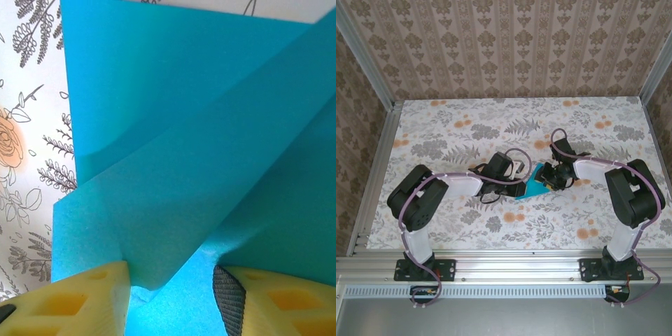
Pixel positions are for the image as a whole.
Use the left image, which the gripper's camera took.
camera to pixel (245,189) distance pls Maybe 2.8 in.
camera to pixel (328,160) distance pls Maybe 2.4 in.
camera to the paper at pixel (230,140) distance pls Maybe 2.7 in.
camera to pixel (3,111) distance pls Maybe 4.6 in.
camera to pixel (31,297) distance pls Maybe 2.6 in.
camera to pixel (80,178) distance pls Maybe 4.2 in.
